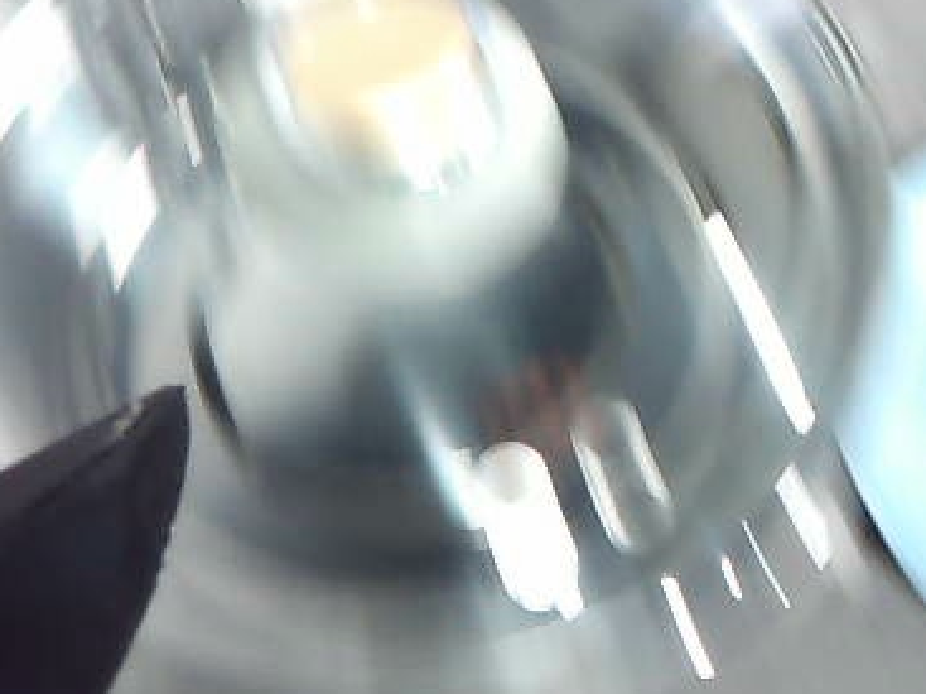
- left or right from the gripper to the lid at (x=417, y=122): left
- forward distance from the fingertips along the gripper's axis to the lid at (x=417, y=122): 10 centimetres
